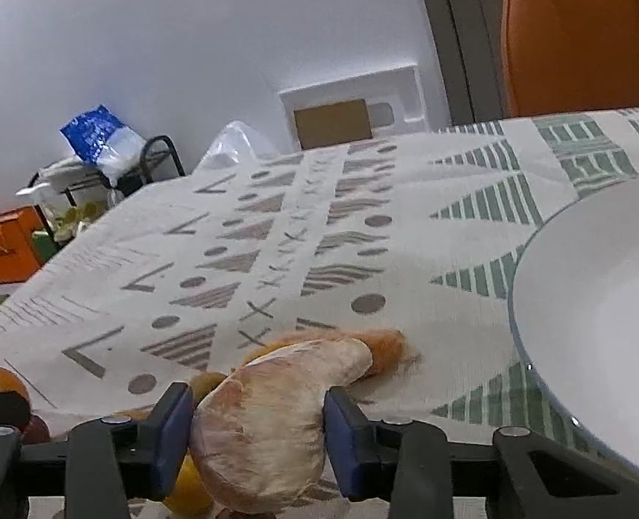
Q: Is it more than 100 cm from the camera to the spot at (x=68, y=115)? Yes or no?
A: yes
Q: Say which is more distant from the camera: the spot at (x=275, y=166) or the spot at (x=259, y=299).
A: the spot at (x=275, y=166)
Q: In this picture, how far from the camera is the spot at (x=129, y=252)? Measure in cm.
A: 45.9 cm
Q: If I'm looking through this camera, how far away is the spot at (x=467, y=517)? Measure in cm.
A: 16.0 cm
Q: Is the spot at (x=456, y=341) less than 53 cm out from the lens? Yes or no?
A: yes
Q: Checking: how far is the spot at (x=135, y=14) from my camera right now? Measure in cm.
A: 171.2 cm
